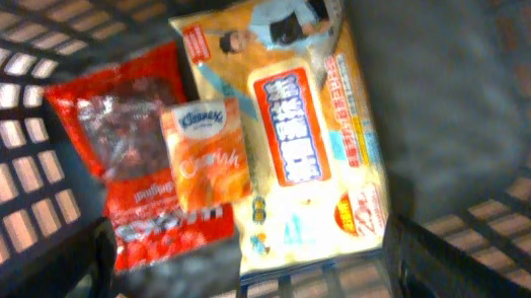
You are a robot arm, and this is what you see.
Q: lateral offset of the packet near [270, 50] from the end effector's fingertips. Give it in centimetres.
Right 1.4cm
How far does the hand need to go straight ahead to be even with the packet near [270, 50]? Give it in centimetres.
Approximately 17.8cm
